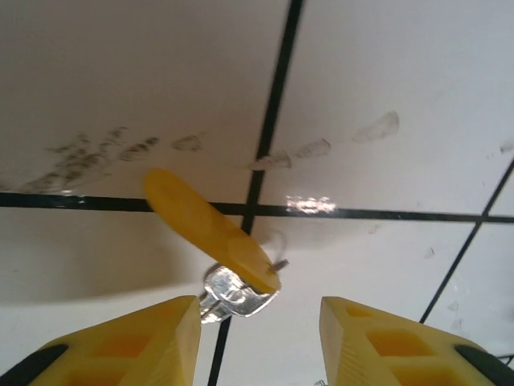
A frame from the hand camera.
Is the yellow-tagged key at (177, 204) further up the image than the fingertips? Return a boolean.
True
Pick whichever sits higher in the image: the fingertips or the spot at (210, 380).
The fingertips
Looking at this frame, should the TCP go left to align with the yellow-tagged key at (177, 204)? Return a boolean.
True
